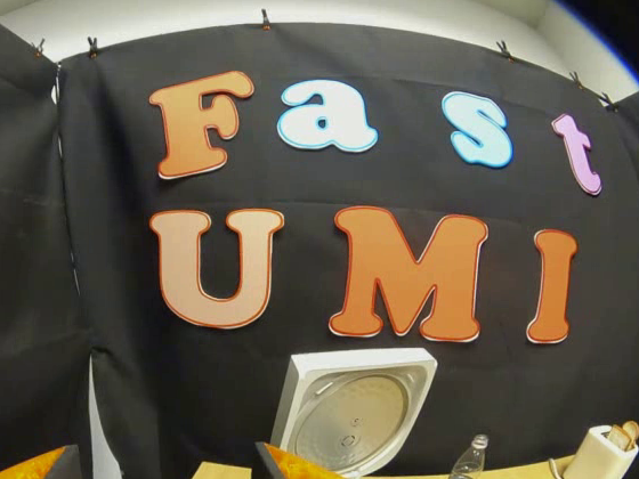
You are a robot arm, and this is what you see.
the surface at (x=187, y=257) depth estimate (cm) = 79.5
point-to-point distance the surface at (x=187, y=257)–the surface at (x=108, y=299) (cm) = 26.1
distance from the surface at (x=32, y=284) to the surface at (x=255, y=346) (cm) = 52.8
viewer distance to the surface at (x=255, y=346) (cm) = 78.1
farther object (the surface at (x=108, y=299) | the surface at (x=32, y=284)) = surface at (x=108, y=299)
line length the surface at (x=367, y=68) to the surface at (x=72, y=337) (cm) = 110.3
